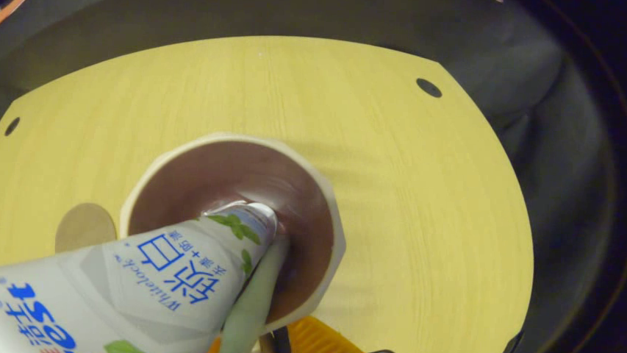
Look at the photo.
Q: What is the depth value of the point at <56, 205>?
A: 13.3 cm
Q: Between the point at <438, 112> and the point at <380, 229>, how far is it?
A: 23.3 cm
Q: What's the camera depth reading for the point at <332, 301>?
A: 16.4 cm
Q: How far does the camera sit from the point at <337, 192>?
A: 20.9 cm
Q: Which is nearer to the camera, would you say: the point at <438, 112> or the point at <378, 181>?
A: the point at <378, 181>
